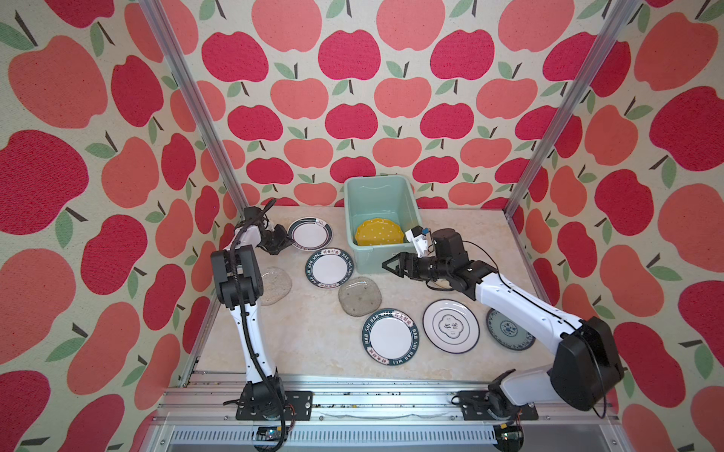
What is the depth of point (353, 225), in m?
1.173
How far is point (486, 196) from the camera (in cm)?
122.2
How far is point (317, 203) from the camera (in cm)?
126.0
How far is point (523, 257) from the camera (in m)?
1.137
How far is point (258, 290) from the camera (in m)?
0.637
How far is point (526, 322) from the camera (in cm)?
50.1
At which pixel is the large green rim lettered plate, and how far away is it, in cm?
(390, 336), 87.1 cm
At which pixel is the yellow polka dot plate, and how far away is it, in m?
(372, 232), 1.141 m
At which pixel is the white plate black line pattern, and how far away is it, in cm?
(450, 326), 89.5 cm
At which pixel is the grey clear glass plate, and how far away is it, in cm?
(359, 295), 97.4 cm
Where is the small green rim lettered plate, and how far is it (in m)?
(331, 267), 1.039 m
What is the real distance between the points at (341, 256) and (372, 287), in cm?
17.6
